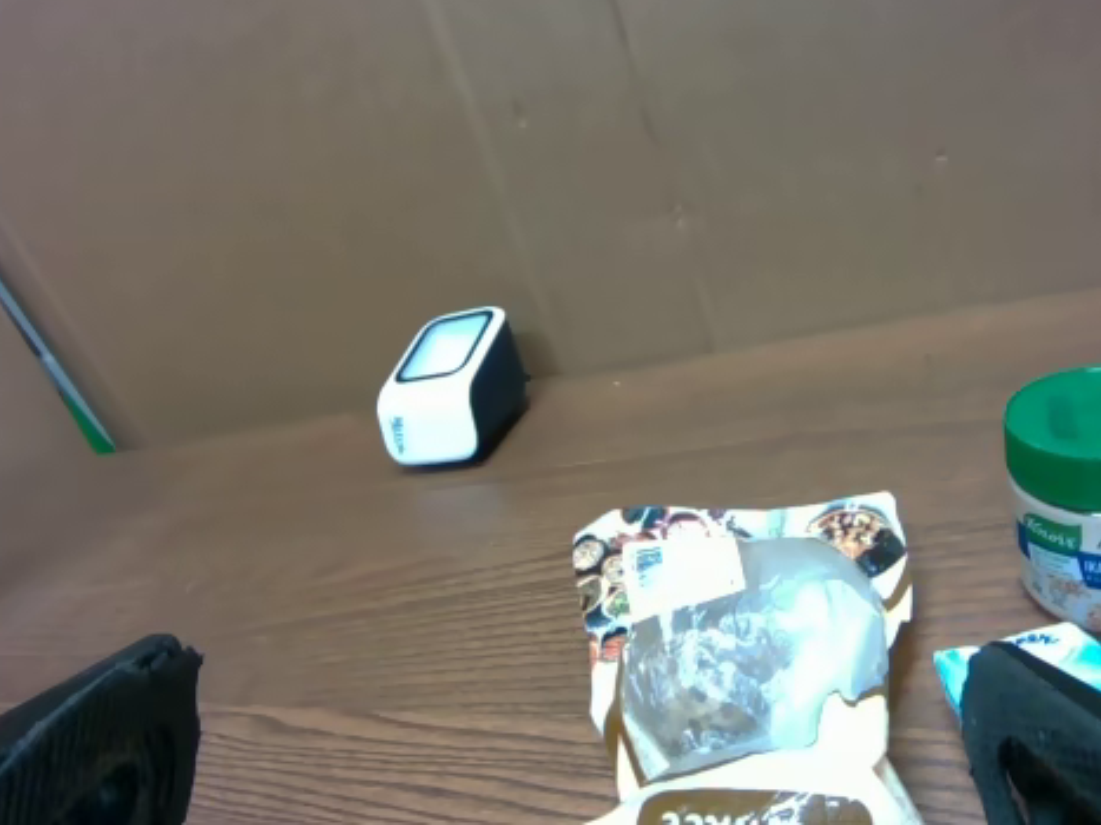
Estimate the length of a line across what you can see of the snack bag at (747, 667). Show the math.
True span: about 11.4 cm
Edges: (592, 676), (886, 659)
Span in the image = sqrt((886 - 592)^2 + (676 - 659)^2) = 294 px
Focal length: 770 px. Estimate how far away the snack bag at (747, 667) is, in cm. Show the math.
Distance from the camera = focal length * true span / span in the image = 770 * 11.4 / 294 = 29.9 cm
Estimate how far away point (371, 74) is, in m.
0.63
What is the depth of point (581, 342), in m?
0.69
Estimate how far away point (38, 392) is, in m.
1.00
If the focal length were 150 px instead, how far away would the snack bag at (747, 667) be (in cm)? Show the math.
Distance from the camera = focal length * true span / span in the image = 150 * 11.4 / 294 = 5.8 cm
